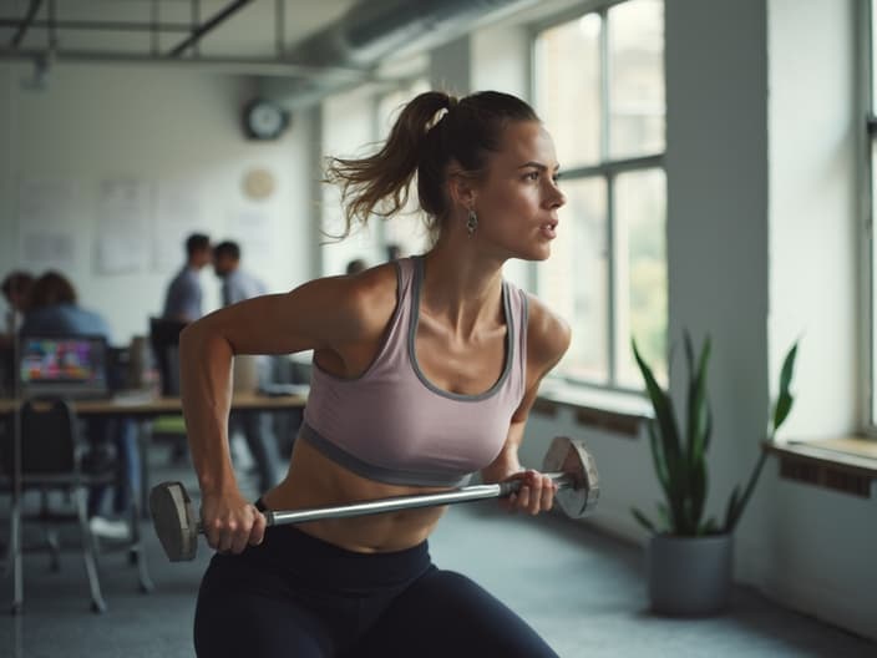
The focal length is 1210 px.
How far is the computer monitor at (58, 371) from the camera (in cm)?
513.7
